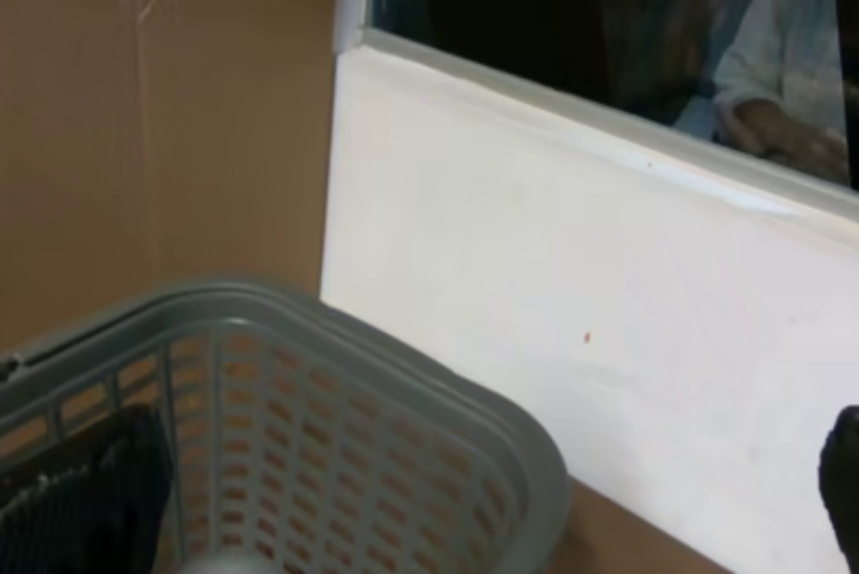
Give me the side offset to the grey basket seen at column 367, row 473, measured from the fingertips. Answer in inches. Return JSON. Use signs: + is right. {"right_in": -3.3}
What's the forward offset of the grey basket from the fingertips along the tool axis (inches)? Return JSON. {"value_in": 10.4}
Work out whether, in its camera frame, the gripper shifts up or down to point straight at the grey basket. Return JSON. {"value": "down"}
